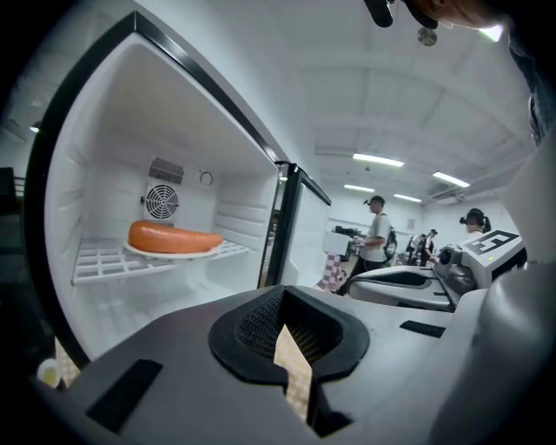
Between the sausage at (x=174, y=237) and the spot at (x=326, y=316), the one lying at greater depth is the sausage at (x=174, y=237).
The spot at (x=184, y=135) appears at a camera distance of 7.7 inches.
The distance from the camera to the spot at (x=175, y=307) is 9.5 inches.
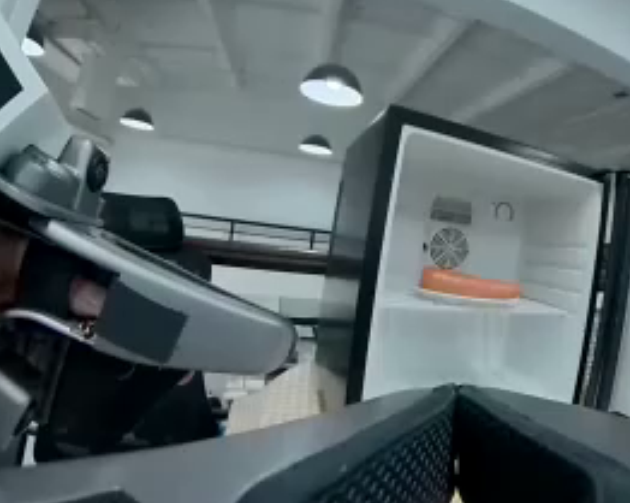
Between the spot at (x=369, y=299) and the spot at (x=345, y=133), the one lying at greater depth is the spot at (x=345, y=133).
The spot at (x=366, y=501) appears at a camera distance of 2.8 inches.
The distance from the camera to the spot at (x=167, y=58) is 184.5 inches.
